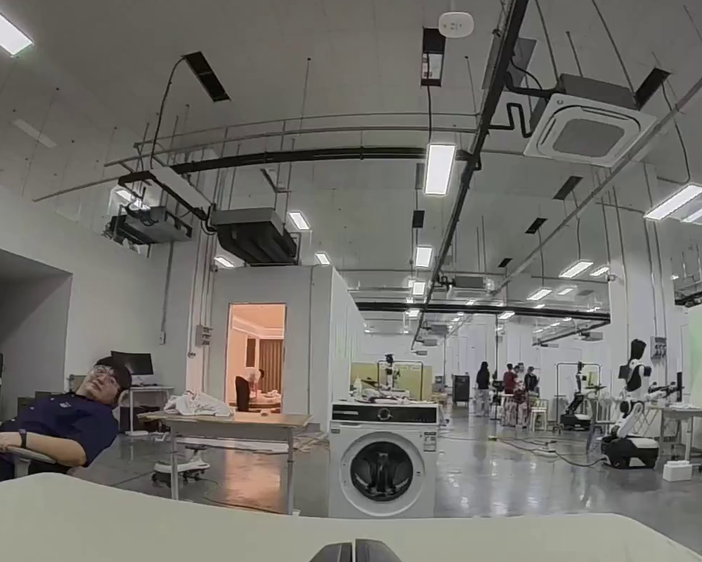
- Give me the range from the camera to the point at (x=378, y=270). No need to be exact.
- 939 centimeters
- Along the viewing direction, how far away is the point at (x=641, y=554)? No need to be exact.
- 61 centimeters
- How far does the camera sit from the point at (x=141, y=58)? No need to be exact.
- 502 centimeters
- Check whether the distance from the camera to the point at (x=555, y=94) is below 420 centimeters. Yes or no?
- yes
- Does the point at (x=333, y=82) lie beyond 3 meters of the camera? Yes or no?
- yes
